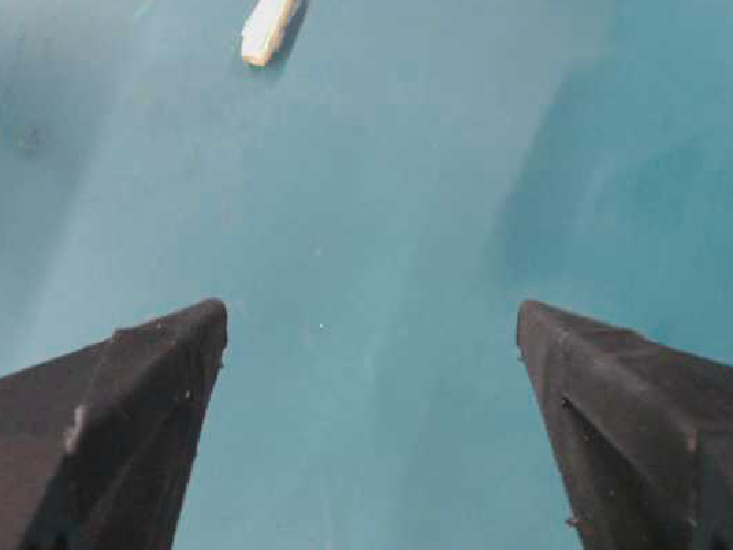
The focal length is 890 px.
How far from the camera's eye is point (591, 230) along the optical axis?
25.4 centimetres

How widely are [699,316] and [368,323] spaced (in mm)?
94

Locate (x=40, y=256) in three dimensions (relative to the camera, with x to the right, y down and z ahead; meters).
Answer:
(-0.089, -0.005, 0.241)

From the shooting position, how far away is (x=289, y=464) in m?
0.24

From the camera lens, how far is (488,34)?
258mm

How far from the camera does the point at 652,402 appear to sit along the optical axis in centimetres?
9.9

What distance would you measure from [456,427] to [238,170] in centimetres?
9.3

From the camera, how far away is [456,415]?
24.4cm

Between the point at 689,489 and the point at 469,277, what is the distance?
162mm

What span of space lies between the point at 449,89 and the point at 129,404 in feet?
0.56

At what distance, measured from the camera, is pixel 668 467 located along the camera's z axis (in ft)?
0.31

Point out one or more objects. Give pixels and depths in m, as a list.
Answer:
- rod [271, 15]: 0.242 m

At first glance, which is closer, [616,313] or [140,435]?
[140,435]

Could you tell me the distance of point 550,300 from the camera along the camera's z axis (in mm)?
251

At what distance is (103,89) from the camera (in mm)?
248

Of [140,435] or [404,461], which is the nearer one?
[140,435]

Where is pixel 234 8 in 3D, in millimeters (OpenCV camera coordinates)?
(-37, -76, 253)

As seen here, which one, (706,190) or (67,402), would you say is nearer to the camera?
(67,402)
